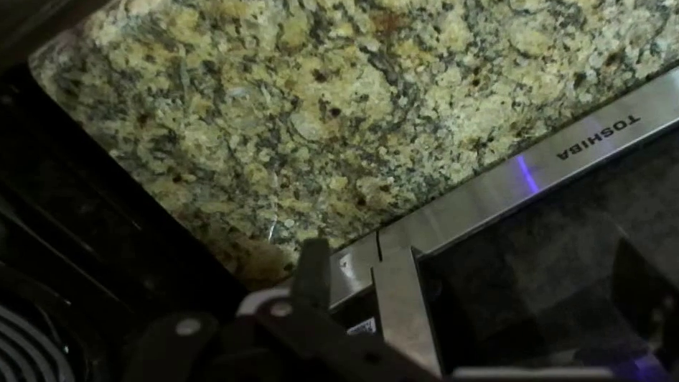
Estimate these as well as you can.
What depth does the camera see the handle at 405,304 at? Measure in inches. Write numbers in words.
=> ten inches
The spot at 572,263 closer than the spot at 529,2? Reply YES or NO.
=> YES
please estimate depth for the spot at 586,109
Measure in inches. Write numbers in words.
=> fourteen inches
